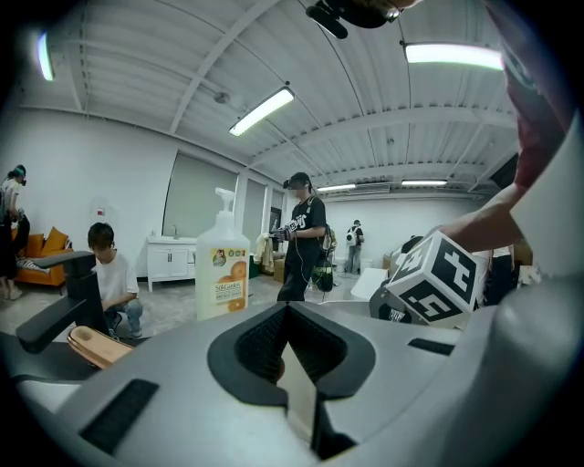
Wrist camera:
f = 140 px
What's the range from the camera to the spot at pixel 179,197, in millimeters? roughly 2219 mm
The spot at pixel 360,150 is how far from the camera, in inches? roughly 94.7 in
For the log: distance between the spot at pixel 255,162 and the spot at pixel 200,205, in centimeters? roughly 158.6 cm
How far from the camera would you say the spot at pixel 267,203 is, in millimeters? roughly 4083 mm
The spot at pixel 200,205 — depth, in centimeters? roughly 258.2 cm
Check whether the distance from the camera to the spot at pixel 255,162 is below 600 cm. yes
